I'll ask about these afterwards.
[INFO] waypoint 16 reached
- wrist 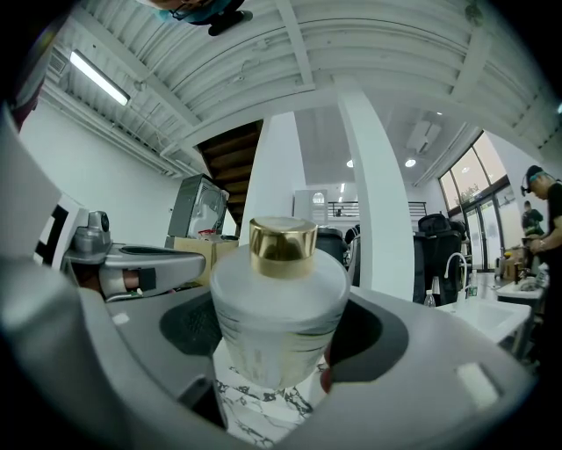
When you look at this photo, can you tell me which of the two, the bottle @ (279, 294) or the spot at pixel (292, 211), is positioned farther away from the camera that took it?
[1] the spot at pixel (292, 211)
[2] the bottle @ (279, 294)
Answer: [1]
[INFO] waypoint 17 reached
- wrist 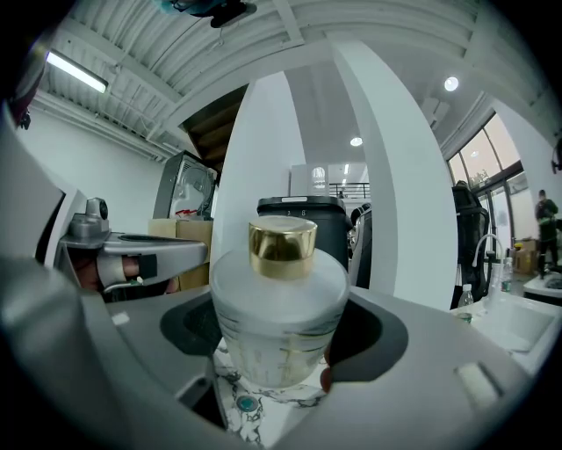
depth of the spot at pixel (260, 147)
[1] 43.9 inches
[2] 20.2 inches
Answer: [1]
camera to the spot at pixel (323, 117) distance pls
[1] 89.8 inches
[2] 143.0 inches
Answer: [2]
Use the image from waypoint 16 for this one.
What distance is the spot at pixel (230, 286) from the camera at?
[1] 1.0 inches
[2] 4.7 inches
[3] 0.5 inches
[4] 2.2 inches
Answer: [4]
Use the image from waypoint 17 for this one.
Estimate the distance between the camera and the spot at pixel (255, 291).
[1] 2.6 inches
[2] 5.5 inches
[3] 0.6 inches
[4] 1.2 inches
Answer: [1]
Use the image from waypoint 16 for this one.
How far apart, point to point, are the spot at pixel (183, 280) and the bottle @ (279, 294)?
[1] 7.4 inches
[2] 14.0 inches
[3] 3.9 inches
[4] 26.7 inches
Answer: [3]
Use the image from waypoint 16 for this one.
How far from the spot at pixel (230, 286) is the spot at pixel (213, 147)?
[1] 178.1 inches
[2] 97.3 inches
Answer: [2]
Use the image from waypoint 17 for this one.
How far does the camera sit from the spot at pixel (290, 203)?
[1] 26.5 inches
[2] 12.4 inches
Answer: [1]
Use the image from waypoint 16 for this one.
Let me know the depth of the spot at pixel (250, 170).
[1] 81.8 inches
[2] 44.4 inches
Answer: [1]
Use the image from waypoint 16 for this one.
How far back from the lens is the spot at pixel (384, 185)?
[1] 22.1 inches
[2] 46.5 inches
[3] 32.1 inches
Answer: [1]
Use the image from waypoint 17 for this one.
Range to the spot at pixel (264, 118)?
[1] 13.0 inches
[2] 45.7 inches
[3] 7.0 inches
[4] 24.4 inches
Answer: [2]
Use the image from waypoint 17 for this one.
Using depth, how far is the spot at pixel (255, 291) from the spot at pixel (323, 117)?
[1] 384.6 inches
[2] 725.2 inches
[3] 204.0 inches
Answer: [3]
